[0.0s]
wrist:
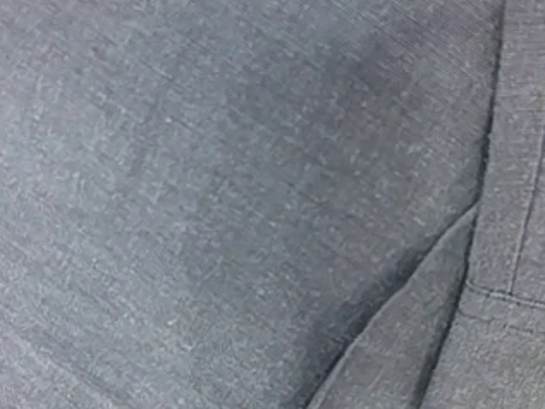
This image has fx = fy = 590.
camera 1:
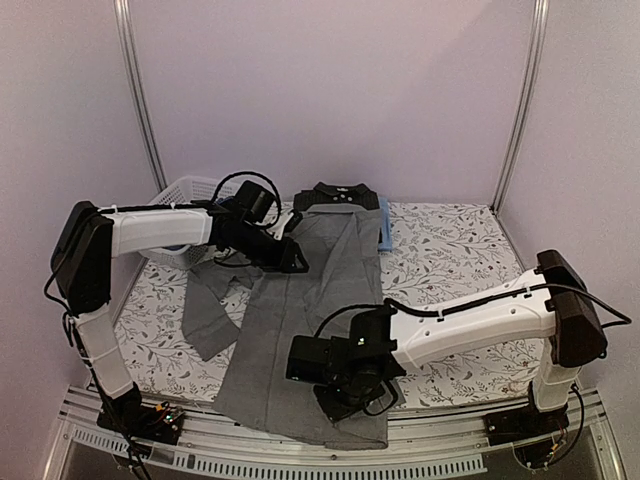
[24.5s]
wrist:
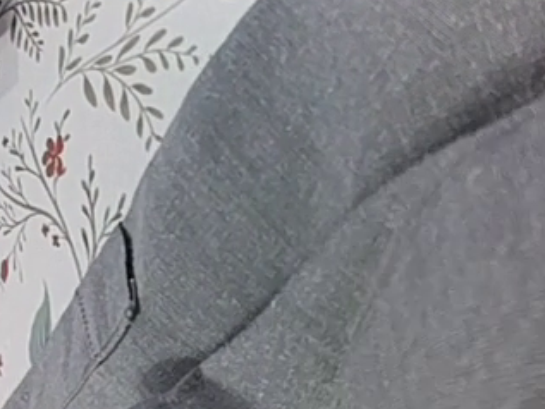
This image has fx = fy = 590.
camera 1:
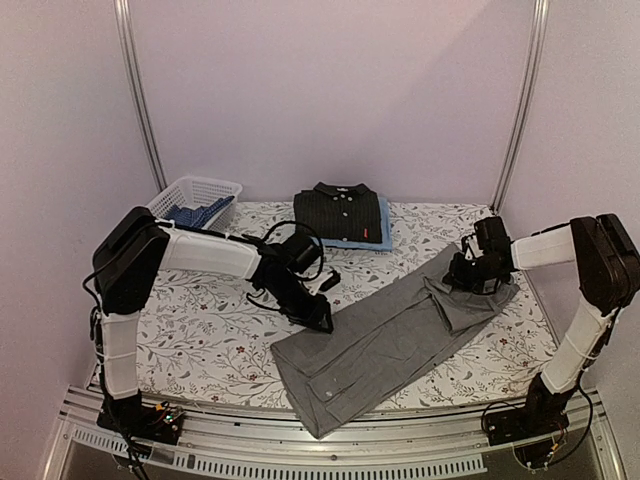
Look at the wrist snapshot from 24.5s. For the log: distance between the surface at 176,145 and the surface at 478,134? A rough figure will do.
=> ~7 cm.
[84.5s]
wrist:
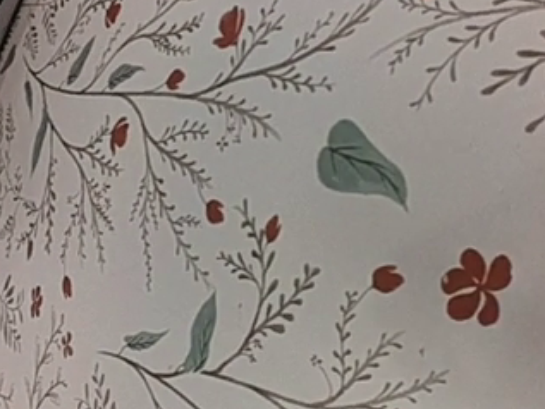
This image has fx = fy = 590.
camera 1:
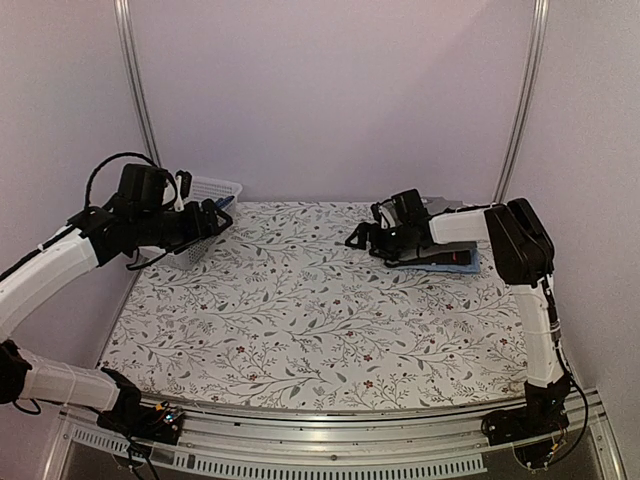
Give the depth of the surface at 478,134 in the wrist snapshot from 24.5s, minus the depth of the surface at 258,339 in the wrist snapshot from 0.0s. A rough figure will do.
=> -3 cm.
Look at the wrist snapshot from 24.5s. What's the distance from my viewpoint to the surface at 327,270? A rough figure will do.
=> ~12 cm.
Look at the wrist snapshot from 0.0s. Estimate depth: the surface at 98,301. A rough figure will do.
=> ~13 cm.
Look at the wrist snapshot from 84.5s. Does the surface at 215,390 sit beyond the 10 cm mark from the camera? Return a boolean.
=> True
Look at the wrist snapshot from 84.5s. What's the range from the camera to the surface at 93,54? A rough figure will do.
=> ~28 cm.
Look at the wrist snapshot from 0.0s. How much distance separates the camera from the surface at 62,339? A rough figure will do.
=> ~13 cm.
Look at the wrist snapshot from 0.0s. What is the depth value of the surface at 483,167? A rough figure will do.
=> ~11 cm.
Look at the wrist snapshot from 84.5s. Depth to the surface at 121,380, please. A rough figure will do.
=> ~21 cm.
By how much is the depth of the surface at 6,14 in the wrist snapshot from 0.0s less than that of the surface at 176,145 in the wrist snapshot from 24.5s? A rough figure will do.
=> 2 cm.
